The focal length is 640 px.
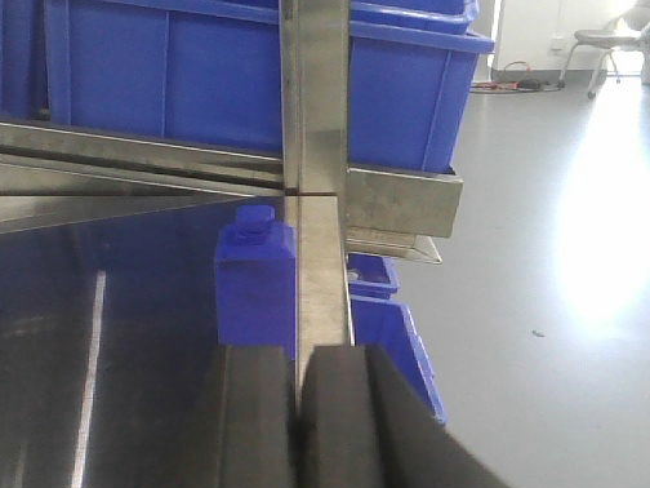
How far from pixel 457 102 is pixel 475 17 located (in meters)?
0.09

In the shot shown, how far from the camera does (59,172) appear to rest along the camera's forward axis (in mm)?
629

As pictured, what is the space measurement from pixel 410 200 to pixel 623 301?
1673 millimetres

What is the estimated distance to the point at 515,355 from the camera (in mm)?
1817

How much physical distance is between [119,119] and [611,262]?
211.6 cm

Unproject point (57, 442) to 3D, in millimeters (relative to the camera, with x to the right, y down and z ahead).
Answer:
(-131, 97, 312)

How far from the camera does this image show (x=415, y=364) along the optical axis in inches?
43.84

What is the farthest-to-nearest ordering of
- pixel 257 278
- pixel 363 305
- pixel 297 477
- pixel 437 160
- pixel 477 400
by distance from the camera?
pixel 477 400 > pixel 363 305 > pixel 437 160 > pixel 257 278 > pixel 297 477

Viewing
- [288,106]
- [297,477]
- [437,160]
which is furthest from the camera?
[437,160]

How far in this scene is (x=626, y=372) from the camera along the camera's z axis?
175.4 cm

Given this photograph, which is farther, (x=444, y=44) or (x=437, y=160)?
(x=437, y=160)

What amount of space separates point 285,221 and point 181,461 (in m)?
0.49

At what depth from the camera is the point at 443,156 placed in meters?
0.70

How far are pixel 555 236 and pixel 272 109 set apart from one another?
214.7cm

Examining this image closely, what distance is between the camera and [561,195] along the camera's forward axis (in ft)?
9.92

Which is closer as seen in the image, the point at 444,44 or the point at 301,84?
the point at 301,84

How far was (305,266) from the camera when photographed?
49.0cm

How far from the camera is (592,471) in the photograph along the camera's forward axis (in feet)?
4.66

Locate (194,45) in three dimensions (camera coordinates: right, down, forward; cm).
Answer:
(-13.4, -20.4, 64.2)

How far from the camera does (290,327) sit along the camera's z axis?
372mm

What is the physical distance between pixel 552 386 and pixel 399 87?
1265mm

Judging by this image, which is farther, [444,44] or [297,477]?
[444,44]

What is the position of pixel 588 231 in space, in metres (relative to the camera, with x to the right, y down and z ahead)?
(1.068, -0.052, 2.636)
